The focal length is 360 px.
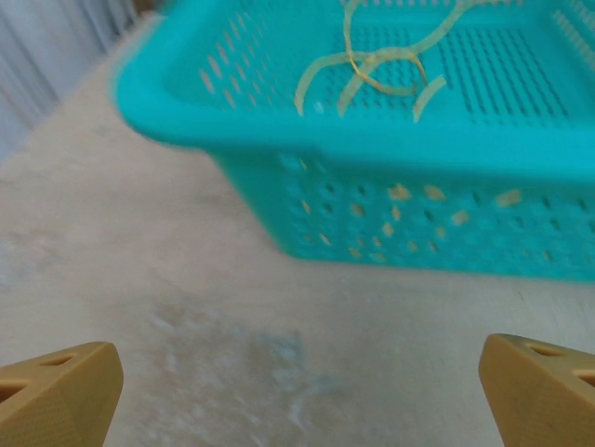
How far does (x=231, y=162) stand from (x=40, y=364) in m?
0.067

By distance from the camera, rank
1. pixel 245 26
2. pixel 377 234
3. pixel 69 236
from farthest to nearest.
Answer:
pixel 69 236, pixel 245 26, pixel 377 234

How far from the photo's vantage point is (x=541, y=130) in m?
0.074

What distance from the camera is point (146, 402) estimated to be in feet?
0.475

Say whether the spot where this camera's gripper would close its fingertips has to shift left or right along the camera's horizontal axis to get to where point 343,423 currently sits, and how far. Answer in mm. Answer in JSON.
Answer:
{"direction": "right", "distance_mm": 18}

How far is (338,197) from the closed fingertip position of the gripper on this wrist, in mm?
50

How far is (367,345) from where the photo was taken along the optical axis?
155 millimetres

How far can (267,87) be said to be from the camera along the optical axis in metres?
0.193

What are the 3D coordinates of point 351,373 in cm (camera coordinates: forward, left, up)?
(14.8, -2.4, -6.2)

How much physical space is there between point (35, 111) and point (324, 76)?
11.14 inches

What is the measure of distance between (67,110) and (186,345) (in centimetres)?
23.6

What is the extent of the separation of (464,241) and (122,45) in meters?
0.385

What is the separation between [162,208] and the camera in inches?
8.35

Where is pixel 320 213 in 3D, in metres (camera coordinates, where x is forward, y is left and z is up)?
(0.130, -0.009, 0.003)

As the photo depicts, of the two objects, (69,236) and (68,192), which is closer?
(69,236)

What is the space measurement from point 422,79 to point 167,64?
0.735ft

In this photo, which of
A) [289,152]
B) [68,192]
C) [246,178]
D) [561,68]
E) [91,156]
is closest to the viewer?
[289,152]

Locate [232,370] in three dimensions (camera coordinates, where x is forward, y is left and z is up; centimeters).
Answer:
(15.1, 2.6, -6.2)

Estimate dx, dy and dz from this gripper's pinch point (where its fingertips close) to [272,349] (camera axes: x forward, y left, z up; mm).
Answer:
(62, 10, -21)

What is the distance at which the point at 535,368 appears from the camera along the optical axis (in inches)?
2.89

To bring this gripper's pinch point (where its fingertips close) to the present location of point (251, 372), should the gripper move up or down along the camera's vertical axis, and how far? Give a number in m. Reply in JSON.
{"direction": "down", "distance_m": 0.029}

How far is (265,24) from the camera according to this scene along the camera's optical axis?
0.642 ft

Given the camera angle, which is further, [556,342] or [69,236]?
[69,236]

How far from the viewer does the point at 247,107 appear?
6.51 inches

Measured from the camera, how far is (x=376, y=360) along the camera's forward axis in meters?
0.151

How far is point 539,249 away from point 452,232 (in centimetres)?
3.5

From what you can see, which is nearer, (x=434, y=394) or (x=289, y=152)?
(x=289, y=152)
